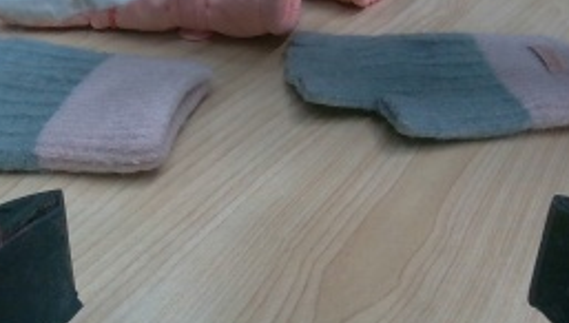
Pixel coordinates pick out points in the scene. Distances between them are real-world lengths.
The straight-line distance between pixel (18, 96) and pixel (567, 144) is 0.252 m.
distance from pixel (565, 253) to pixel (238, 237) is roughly 0.107 m
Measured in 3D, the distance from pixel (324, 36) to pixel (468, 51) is 0.079 m.
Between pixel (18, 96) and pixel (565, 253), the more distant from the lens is pixel (18, 96).
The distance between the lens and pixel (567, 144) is 0.227 m.
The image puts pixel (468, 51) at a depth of 0.264 m.
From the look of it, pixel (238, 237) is 0.168 m from the camera.
